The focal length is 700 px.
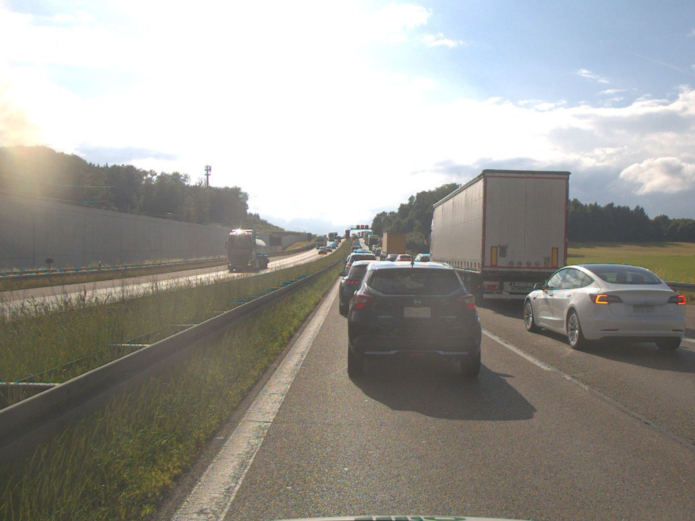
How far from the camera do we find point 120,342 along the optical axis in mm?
5935

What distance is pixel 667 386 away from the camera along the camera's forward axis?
844 centimetres

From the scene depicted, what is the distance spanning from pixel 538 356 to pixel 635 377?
7.01 ft

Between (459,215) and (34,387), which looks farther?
(459,215)

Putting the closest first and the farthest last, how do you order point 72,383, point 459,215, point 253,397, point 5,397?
1. point 5,397
2. point 72,383
3. point 253,397
4. point 459,215

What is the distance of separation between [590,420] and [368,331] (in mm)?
3006

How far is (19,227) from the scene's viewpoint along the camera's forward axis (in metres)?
52.4

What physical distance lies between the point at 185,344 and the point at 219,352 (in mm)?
1268

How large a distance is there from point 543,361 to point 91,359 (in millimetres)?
6886

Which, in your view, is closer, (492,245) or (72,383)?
(72,383)

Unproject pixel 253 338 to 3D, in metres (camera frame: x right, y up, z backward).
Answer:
(-1.37, -1.09, -10.35)

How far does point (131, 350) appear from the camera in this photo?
237 inches

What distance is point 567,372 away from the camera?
30.9 feet

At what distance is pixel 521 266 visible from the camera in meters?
20.7

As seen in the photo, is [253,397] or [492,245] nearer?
[253,397]

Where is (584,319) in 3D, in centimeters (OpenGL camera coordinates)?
(402, -95, -1175)

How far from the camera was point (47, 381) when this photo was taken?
187 inches

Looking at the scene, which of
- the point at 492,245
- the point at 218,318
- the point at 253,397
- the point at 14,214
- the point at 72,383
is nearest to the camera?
the point at 72,383

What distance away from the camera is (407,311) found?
8.60 metres

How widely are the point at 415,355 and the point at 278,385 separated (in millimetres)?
1692

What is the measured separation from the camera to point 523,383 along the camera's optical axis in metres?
8.59

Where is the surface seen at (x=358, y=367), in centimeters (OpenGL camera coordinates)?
(14, -127, -880)

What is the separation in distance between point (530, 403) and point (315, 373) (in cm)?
298
